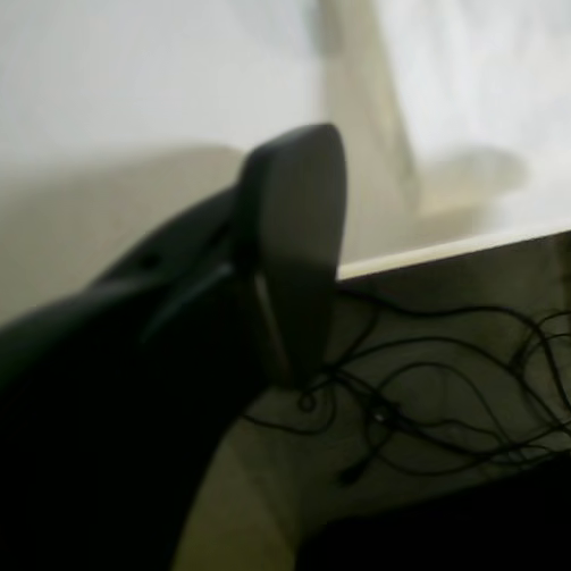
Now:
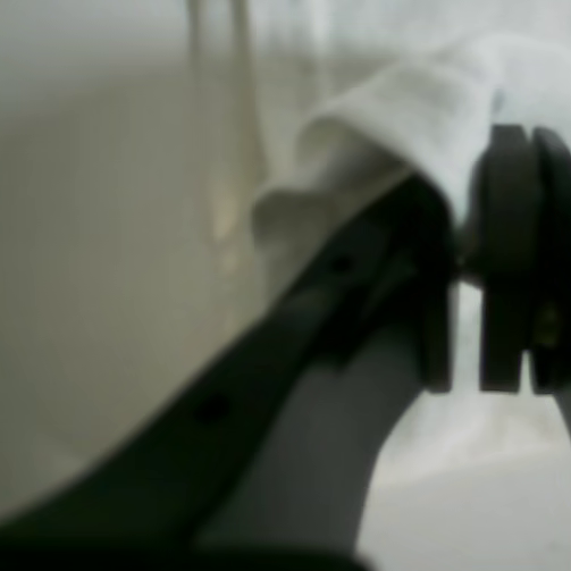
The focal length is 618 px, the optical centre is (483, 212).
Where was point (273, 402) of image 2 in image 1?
on the gripper
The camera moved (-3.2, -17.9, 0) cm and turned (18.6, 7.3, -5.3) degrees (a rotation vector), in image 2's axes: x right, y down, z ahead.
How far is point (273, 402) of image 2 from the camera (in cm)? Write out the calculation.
In image 1: it moves with the camera, so can't triangulate
Estimated depth: about 6.2 cm
